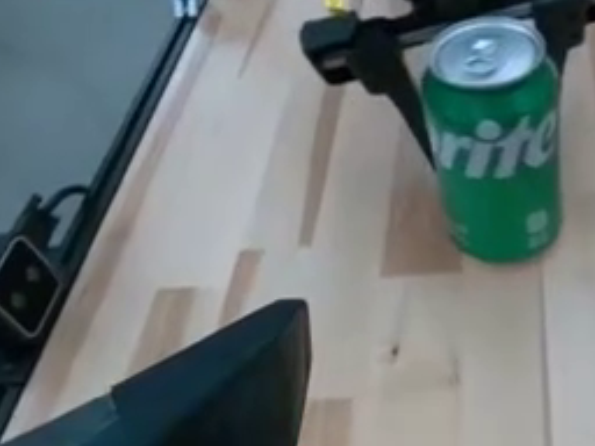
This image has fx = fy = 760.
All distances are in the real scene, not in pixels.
Q1. What distance separates the spot at column 468, row 368 from the spot at column 15, row 96?
A1. 226cm

Q2. distance camera the spot at column 468, row 368
A2. 37cm

Q3. camera to the spot at column 224, row 217 longer than camera to the spot at column 554, row 416? Reply YES or NO.
A3. YES

Q4. Between the spot at column 224, row 217 and the spot at column 563, row 12, what's the distance?
A4. 24cm

Q5. please estimate depth for the spot at column 584, row 212
A5. 41cm

Q6. How much distance separates the camera from the spot at column 87, row 375?
A6. 44cm

Q7. Camera distance of the spot at column 15, row 96?
A7. 240cm

